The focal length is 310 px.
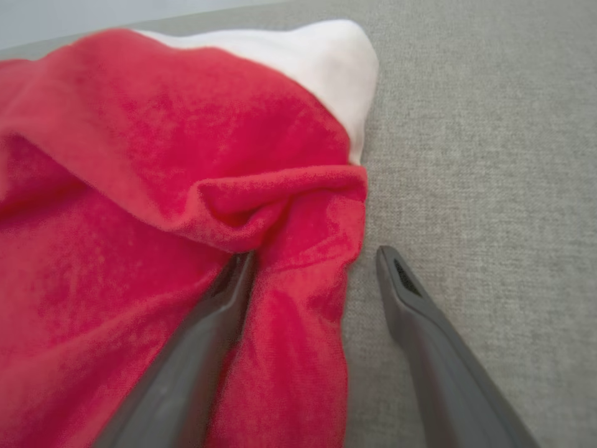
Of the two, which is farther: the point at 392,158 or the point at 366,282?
the point at 392,158

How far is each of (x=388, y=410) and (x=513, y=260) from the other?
59 millimetres

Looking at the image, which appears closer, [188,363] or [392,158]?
[188,363]

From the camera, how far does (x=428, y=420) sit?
0.06 metres

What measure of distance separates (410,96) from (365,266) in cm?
8.8

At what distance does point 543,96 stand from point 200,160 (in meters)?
0.14

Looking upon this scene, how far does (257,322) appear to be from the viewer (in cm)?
8.5

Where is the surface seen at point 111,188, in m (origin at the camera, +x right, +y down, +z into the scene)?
(-0.046, -0.008, 0.078)

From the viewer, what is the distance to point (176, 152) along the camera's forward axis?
0.09 m

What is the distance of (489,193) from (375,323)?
61mm

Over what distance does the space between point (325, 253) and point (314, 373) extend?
34 mm

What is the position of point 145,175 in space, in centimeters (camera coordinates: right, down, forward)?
(-3.9, -1.2, 8.2)

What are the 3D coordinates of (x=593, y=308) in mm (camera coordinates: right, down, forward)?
(83, 24, 74)

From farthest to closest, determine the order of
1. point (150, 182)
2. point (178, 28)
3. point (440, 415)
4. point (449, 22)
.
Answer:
point (178, 28), point (449, 22), point (150, 182), point (440, 415)

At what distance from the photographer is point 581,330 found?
2.84 inches

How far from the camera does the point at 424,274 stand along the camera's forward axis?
0.301 ft

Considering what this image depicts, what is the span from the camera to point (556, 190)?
95mm

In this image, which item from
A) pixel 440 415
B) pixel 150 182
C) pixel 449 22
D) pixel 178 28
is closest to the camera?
pixel 440 415

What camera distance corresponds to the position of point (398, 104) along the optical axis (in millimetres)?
138

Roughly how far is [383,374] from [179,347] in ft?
0.18

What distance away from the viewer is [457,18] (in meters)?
0.17

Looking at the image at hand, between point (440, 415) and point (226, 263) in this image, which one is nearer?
point (440, 415)

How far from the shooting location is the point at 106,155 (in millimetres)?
79
